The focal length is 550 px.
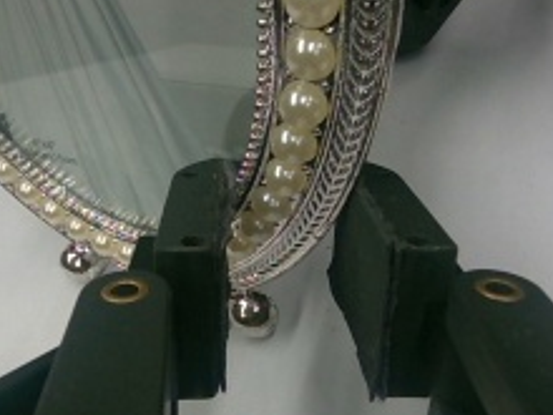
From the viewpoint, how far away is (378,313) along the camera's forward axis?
0.274 ft

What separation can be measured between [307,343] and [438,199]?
4.9cm

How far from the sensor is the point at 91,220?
0.141 m

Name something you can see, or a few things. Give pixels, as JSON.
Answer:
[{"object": "mirror", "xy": [94, 69]}]

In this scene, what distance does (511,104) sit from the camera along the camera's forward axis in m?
0.149

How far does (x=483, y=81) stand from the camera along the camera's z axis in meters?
0.155

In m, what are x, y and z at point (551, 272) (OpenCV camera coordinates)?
(0.061, 0.015, 0.124)

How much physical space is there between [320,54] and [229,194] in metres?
0.033

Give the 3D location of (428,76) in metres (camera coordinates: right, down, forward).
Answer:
(0.044, -0.038, 0.161)

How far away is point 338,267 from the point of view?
106 mm

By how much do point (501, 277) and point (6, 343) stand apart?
0.140 m

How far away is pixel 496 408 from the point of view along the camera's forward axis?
61mm

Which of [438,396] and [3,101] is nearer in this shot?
[438,396]

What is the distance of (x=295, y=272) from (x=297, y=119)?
0.059 metres

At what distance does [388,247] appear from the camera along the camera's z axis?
7.9 cm

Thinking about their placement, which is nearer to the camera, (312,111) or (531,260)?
(312,111)

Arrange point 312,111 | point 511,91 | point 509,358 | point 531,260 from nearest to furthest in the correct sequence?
point 509,358
point 312,111
point 531,260
point 511,91

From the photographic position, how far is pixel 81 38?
12.1cm
